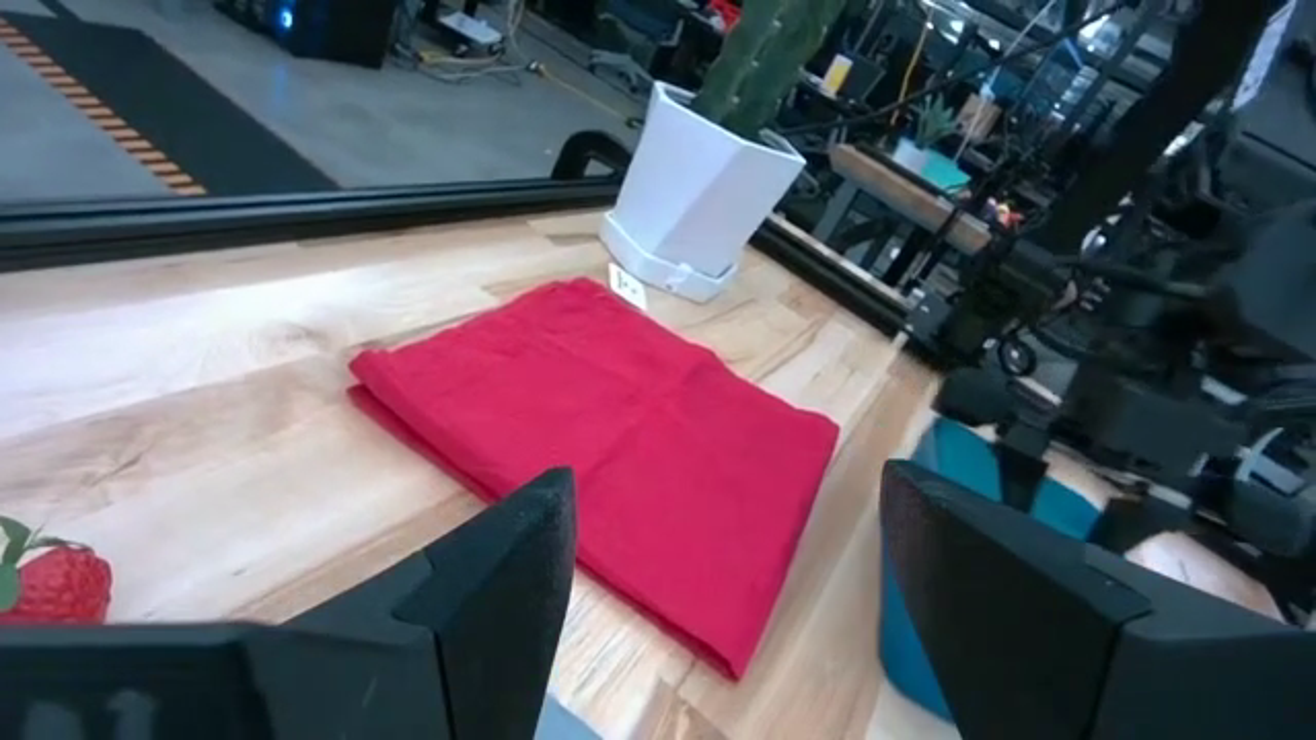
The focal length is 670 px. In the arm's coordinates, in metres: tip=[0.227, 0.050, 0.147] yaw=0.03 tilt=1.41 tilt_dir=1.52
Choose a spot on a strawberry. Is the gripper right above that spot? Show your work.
Strawberry: pixel (52, 586)
Where the gripper would land: below the image
Offset right in the image ≈ -0.125 m
Offset up in the image ≈ 0.038 m
Image right, in the arm's axes = (cos(yaw), sin(yaw)) = (cos(0.03), sin(0.03)) = (1.000, 0.030)
Image up, in the arm's axes = (-sin(yaw), cos(yaw)) = (-0.030, 1.000)
Move = offset right * image right + offset up * image up = -0.125 * (1.000, 0.030) + 0.038 * (-0.030, 1.000) = (-0.126, 0.034) m
New position = tip + move = (0.227, 0.050) + (-0.126, 0.034) = (0.101, 0.084) m
Distance to move = sqrt((-0.126)^2 + 0.034^2) = 0.131 m
Lined up (within 0.02 m)? 0.131 >= 0.02, so no
